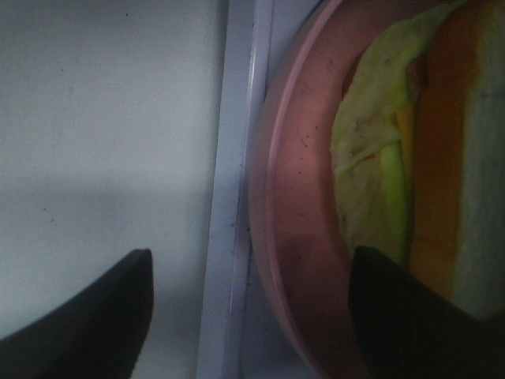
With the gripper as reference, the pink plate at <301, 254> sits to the right.
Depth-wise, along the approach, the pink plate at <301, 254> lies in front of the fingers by 6 centimeters.
